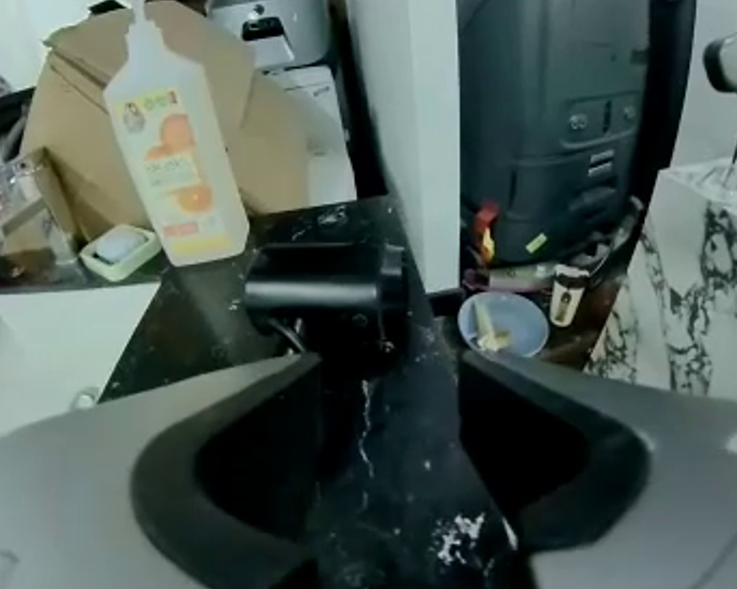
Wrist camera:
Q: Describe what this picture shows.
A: A gripper reaches over a dark marbled counter with a black cylindrical object on it, with a tall bottle with an orange-patterned label, cardboard and a blue plate farther back.
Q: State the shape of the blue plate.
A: Round
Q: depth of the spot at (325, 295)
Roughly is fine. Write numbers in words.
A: Twenty-three centimetres
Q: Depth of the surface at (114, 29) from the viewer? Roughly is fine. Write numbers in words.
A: Twenty-nine centimetres
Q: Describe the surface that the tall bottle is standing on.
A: It stands on a dark, glossy counter with pale marble-like veins.
